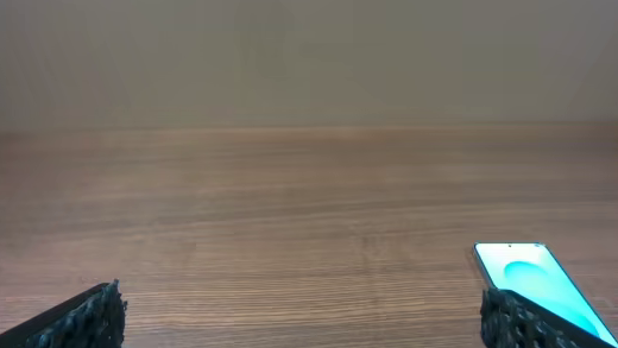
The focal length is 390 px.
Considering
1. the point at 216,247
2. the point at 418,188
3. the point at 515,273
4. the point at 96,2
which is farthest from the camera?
the point at 96,2

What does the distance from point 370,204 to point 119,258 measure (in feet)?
0.85

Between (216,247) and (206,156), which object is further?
(206,156)

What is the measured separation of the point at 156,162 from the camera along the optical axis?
519mm

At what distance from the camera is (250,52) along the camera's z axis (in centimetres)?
56.4

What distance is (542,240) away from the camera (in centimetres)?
38.3

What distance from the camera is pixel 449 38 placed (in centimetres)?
57.2

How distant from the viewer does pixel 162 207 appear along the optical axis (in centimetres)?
42.9

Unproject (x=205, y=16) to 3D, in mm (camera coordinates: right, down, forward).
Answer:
(-145, -221, 535)

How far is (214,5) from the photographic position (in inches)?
20.83

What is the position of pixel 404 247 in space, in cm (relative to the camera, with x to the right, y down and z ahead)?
(9.3, 7.1, 37.3)

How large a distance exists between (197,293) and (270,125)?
0.35m

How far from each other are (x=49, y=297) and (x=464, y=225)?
39.0 centimetres

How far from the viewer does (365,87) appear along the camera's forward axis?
0.60 meters

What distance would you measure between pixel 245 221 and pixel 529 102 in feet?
1.69

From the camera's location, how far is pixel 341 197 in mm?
447

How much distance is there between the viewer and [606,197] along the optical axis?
44.9 centimetres

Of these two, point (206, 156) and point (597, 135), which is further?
point (597, 135)

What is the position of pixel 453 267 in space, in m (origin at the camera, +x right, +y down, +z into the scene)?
(0.131, 0.085, 0.350)

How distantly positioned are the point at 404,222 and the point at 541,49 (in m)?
0.40

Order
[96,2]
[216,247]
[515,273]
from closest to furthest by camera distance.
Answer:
[515,273] < [216,247] < [96,2]

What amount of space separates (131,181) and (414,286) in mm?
353

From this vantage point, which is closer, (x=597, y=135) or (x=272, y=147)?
(x=272, y=147)
